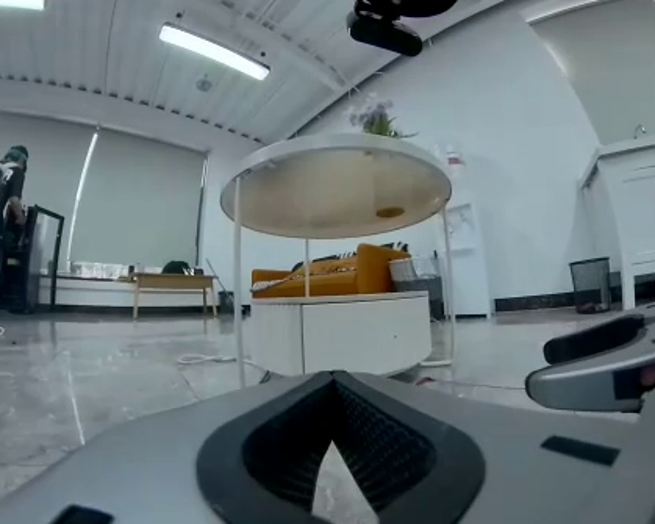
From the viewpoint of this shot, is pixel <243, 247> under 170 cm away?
No
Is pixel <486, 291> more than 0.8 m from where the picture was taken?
Yes
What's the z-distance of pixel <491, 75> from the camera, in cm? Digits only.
149.0
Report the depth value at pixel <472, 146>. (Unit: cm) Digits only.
167.4
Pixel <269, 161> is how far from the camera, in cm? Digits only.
37.2
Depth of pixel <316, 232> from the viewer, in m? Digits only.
0.825
